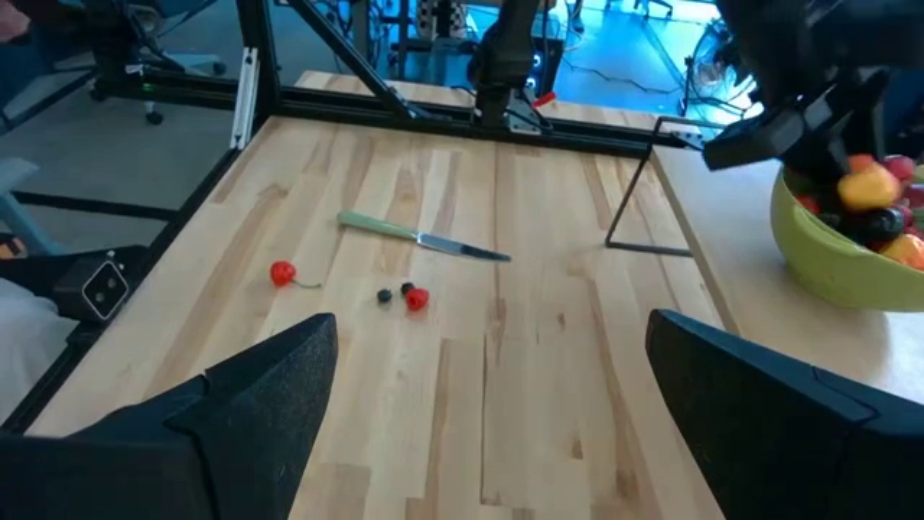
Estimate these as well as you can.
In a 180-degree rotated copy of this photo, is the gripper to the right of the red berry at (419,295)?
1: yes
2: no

2

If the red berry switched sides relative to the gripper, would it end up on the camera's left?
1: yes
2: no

2

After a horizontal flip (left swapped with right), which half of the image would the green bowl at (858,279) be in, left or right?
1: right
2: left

2

